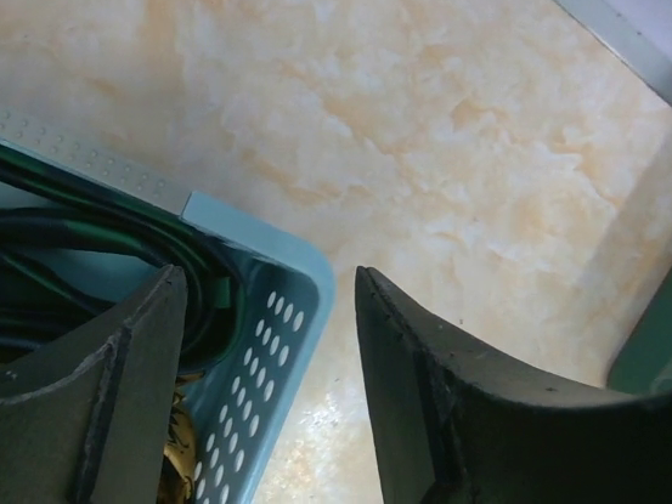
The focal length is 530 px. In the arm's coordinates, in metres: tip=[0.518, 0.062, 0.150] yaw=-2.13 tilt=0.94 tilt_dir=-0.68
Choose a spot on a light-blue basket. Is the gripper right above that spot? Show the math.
Light-blue basket: at (255, 225)
Spot straight below the gripper: (237, 267)
Gap right in the picture ≈ 0.002 m
Gap up in the picture ≈ 0.017 m
Picture right, in the arm's axes = (cos(yaw), sin(yaw)) = (cos(-2.13), sin(-2.13)) = (-0.531, -0.848)
Picture up, in the arm's axes = (-sin(yaw), cos(yaw)) = (0.848, -0.531)
Move = gap right * picture right + gap up * picture up = 0.002 * (-0.531, -0.848) + 0.017 * (0.848, -0.531) = (0.013, -0.011) m
Goal = tip + move = (0.518, 0.062) + (0.013, -0.011) = (0.531, 0.051) m
Distance to move = sqrt(0.013^2 + (-0.011)^2) = 0.017 m
Lined up (within 0.02 m)? 0.017 < 0.02, so yes
